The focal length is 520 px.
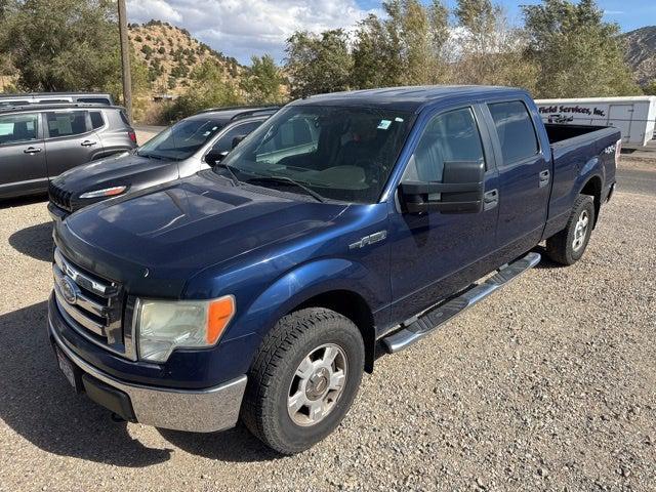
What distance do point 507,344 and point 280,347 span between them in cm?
219

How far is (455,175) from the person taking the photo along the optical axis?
2.95 meters

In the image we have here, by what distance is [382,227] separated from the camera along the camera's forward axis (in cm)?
297

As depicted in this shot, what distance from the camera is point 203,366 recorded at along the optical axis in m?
2.32

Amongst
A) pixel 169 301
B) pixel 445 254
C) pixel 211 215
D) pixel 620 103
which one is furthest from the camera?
pixel 620 103

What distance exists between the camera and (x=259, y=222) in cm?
276

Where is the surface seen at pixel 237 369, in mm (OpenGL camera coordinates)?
(-420, -572, -2420)

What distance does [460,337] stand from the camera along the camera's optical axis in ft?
13.4

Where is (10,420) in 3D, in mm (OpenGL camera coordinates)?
(-1875, -1033, -3090)

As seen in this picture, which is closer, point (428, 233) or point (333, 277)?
point (333, 277)

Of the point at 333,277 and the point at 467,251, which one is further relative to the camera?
the point at 467,251

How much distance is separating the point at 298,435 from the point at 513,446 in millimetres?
1174

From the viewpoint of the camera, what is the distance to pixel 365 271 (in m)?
2.90

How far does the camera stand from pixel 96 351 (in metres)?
2.53

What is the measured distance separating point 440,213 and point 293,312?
1.25 metres

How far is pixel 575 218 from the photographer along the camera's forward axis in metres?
5.24

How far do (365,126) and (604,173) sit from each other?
3.46 metres

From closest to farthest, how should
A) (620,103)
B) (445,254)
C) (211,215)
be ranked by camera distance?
1. (211,215)
2. (445,254)
3. (620,103)

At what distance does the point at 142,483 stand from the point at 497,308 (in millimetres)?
3221

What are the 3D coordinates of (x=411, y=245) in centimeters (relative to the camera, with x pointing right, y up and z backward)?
(51, 0, -318)

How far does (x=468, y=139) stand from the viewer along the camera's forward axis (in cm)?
377

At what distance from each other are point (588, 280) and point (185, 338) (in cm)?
433

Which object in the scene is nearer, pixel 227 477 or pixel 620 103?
pixel 227 477
